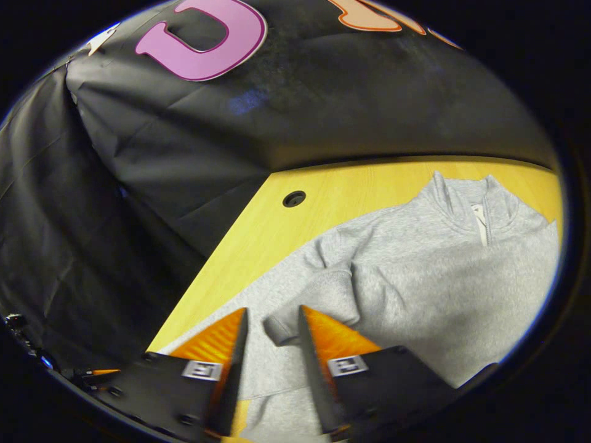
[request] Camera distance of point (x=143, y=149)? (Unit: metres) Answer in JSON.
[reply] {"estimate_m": 0.385}
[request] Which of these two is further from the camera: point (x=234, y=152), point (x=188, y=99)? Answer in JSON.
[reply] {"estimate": "point (x=234, y=152)"}
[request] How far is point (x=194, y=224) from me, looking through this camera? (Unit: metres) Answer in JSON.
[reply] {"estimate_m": 0.575}
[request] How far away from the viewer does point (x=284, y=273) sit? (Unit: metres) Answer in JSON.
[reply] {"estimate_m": 0.262}
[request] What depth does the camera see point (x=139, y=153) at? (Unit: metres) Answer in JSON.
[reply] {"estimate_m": 0.391}
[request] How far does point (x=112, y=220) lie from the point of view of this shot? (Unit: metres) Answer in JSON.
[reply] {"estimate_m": 0.429}
